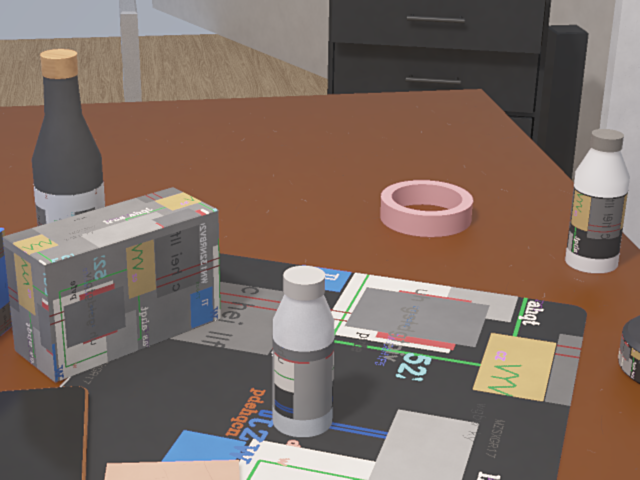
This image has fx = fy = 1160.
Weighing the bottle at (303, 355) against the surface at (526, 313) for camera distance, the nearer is the bottle at (303, 355).
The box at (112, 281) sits 93.8 cm from the camera.
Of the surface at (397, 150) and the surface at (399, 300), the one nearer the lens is the surface at (399, 300).
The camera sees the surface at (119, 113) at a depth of 155.2 cm.
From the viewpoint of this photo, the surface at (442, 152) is 143.8 cm away.
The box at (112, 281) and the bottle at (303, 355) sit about 19.1 cm from each other.
